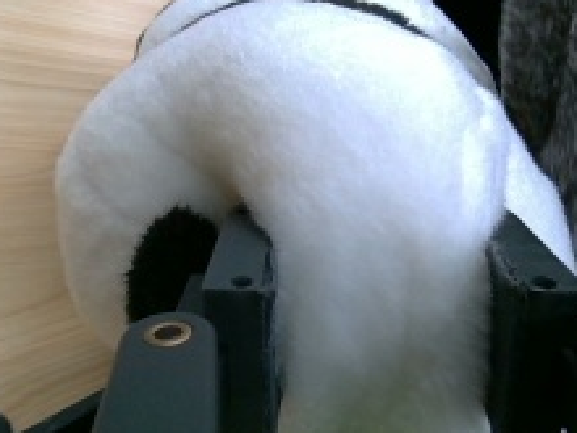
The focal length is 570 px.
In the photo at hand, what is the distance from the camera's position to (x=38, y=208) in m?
0.235

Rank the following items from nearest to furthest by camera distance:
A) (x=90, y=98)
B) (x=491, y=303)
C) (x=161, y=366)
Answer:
(x=161, y=366) < (x=491, y=303) < (x=90, y=98)

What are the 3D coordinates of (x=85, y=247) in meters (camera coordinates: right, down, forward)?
(-0.040, 0.006, 0.112)

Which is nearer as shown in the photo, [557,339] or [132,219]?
[557,339]

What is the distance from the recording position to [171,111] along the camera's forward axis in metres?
0.099

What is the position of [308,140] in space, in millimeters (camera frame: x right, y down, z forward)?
(3, -12, 89)

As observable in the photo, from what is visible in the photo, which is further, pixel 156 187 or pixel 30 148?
pixel 30 148

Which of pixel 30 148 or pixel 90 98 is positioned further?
pixel 90 98

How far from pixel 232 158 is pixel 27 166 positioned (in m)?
0.184

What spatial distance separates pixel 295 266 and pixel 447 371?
29 millimetres

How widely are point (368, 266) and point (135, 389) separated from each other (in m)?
0.040

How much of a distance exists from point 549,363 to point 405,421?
25 mm

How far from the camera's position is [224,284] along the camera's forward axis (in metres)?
0.077

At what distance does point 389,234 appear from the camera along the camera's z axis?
0.285ft

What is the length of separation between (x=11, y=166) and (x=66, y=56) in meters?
0.099

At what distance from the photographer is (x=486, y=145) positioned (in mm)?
93

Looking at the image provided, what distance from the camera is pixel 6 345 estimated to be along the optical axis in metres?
0.190

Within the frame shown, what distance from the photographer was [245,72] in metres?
0.093

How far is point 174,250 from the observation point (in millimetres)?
109

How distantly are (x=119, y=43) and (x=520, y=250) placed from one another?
0.324 metres

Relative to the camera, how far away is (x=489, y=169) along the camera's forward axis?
93mm

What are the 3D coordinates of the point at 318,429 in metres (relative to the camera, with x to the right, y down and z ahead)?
(0.005, 0.034, 0.091)

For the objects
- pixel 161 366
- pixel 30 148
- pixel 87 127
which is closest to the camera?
pixel 161 366
